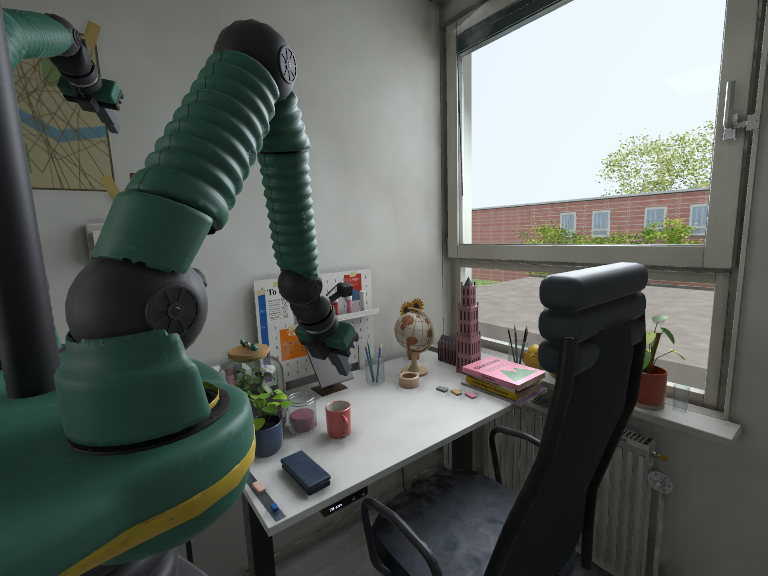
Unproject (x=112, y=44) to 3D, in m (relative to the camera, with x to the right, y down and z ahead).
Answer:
(-0.808, -0.725, 1.108)

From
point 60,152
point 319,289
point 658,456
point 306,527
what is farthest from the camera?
point 306,527

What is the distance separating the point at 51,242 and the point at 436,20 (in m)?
1.882

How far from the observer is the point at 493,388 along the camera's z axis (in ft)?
4.648

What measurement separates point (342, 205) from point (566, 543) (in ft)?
4.507

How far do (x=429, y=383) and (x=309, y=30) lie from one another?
1496 millimetres

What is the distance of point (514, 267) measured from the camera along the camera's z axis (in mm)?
1751

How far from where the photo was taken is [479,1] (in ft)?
5.506

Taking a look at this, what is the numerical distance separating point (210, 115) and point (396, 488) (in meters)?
2.046

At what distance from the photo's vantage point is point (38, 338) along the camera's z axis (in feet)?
1.358

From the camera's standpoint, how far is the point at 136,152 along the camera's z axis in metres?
1.168

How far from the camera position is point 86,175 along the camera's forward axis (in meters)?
1.099

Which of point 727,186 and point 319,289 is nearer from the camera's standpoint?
point 319,289

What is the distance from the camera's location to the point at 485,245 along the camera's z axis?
1.816 meters

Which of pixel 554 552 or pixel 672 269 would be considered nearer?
pixel 554 552

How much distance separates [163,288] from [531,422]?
1.618m

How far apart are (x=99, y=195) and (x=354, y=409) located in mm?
1063

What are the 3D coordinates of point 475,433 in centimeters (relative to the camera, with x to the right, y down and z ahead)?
(45.4, 72.2, 184.6)

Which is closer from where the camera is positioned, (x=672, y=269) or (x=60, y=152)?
(x=60, y=152)

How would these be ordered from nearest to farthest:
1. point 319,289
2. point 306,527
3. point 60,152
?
point 319,289 < point 60,152 < point 306,527

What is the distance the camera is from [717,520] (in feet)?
3.945

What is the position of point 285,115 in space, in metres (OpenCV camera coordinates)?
(-0.124, -0.217, 0.468)

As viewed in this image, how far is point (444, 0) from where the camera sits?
5.961 ft
